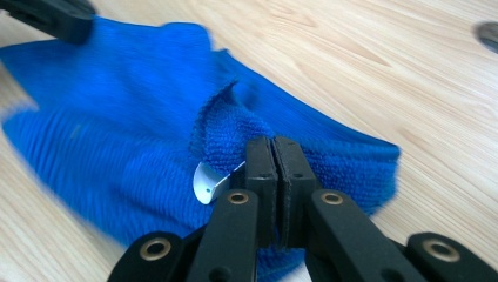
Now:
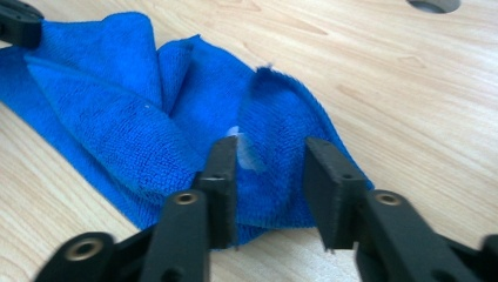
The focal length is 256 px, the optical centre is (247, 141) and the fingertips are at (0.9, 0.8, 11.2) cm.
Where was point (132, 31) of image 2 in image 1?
[192, 46]
